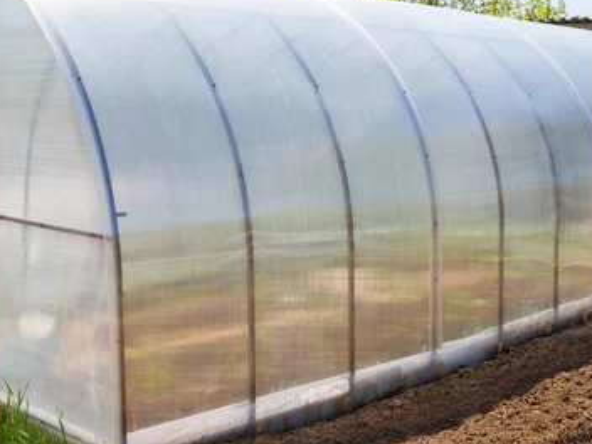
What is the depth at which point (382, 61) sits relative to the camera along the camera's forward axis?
7.28 metres

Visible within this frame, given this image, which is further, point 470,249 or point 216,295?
point 470,249

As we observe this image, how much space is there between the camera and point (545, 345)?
25.8ft

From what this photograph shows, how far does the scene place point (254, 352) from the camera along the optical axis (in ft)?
18.8

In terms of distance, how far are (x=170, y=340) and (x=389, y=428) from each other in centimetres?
162

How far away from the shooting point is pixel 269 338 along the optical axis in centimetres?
582

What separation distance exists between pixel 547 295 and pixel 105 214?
4.74m

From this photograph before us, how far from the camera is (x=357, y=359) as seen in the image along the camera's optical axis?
254 inches

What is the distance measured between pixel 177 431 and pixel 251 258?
1140mm

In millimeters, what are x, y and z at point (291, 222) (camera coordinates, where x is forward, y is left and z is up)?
(5938, 29, -5)

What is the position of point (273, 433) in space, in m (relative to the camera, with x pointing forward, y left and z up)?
(5.88, 0.15, -1.36)

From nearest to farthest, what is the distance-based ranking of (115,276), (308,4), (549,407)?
(115,276), (549,407), (308,4)

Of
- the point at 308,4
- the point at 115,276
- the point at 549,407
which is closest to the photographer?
the point at 115,276

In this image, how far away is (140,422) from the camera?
513 centimetres

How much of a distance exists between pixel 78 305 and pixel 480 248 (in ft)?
11.4

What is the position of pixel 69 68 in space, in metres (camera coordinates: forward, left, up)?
(5.16, 1.30, 0.89)

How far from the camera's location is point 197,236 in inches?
211

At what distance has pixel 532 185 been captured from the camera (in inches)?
316

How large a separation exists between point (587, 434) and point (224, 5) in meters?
3.85

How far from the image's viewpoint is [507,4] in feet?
106

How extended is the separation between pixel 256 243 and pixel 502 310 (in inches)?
113

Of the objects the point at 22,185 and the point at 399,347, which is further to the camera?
the point at 399,347
